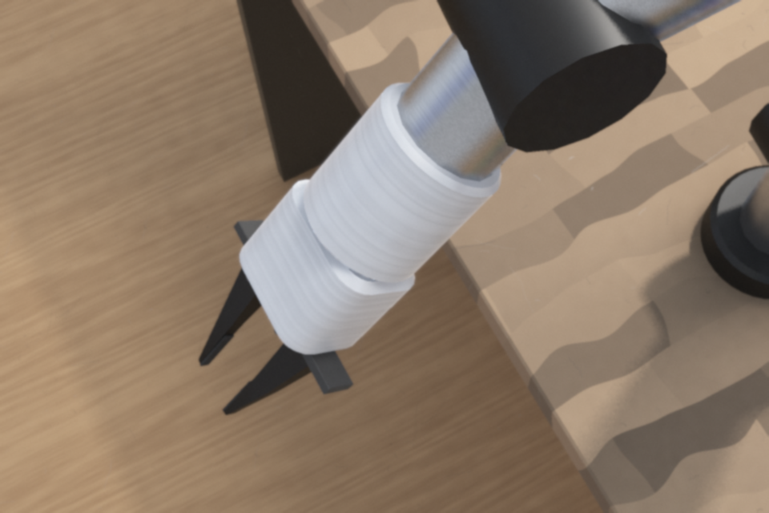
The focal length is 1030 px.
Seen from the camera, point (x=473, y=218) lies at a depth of 79 centimeters.
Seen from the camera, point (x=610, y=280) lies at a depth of 77 centimeters.
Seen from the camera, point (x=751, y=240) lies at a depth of 74 centimeters.
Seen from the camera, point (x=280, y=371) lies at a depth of 56 centimeters.
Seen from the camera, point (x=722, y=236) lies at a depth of 74 centimeters.
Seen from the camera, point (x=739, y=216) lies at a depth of 75 centimeters.
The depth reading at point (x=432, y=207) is 47 centimeters.
